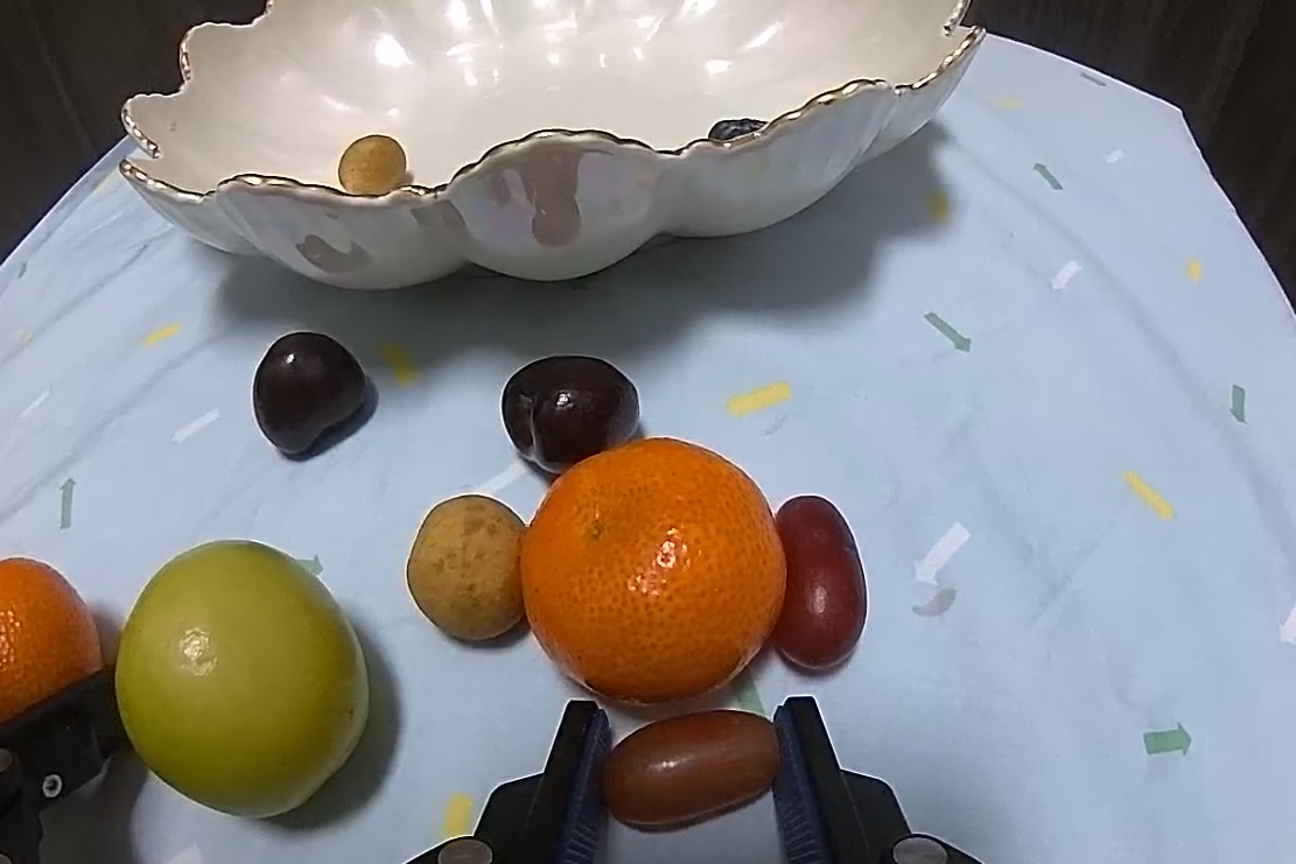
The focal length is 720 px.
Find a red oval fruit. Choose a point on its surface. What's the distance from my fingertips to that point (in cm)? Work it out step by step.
Where the fingertips would meet: at (694, 730), depth ≈ 12.9 cm
Red oval fruit: at (824, 605), depth ≈ 12.5 cm
Ahead = object depth - fingertip depth = 12.5 - 12.9 = -0.4 cm
Right of the fingertips ≈ 2.3 cm
Down from the fingertips ≈ -2.4 cm
Straight-line distance = √(ahead² + right² + down²) = √((-0.4)² + 2.3² + (-2.4)²) = 3.3 cm
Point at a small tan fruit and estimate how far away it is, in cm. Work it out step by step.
Location: (467, 553)
Edge pixels: (464, 496), (464, 639)
Size in pixels = 639 - 496 = 143 px
Actual size ≈ 2.7 cm
Distance from the camera = focal length × actual size / size in pixels = 720 × 2.7 / 143 = 13.6 cm
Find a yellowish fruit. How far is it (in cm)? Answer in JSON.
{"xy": [240, 668], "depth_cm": 9.3}
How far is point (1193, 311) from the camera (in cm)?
18.2
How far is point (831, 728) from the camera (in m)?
0.126
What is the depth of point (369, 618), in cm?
13.9
